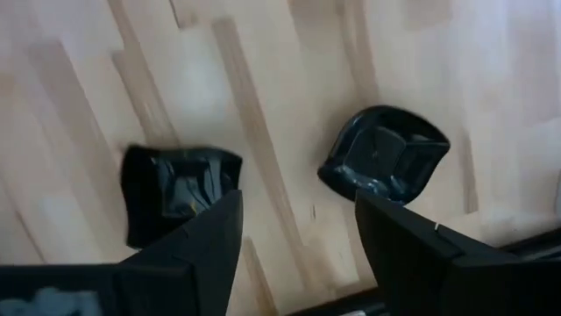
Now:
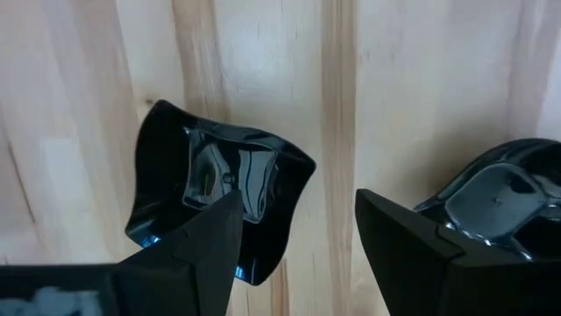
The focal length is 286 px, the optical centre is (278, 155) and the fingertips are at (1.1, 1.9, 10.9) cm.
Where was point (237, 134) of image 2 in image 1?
[189, 154]
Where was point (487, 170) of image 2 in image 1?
[360, 134]
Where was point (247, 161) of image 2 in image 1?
[205, 172]
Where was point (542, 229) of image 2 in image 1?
[406, 165]
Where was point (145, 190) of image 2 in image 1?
[135, 213]
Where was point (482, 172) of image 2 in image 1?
[357, 136]
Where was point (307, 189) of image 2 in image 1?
[242, 177]
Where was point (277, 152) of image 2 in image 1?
[220, 159]
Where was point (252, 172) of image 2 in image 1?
[211, 179]
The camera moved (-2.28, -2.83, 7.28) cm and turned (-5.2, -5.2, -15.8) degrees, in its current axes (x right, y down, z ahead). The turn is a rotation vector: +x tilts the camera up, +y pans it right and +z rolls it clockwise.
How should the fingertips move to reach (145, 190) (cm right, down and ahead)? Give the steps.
Same point in image 1: (135, 213)
Lens distortion: small
Corrected for the turn = (135, 213) rotated by (5.2, 5.2, 15.8) degrees = (161, 149)
Shift in y = 149 - 190 = -41 px
Pixels from centre = 149 - 155 = -6 px
Depth = (focal length · move down - pixels from centre · move ahead) / shift = (286 · (-2.83) - (-6) · 7.28) / (-41) = (-809.38 - (-43.68)) / (-41) = -765.7 / (-41) = 18.7 cm
Right of the camera = (x - centre x) · depth / focal length = (145 - 278) · 18.7 / 286 = -8.7 cm
Down from the camera = (y - centre y) · depth / focal length = (190 - 155) · 18.7 / 286 = 2.3 cm
From the fingertips = (right, down, depth) - fingertips = (-8.7, 2.3, 18.7) - (1.1, 1.9, 10.9) = (-9.8, 0.4, 7.8) cm
If I closed now, would that point be between the fingertips? no
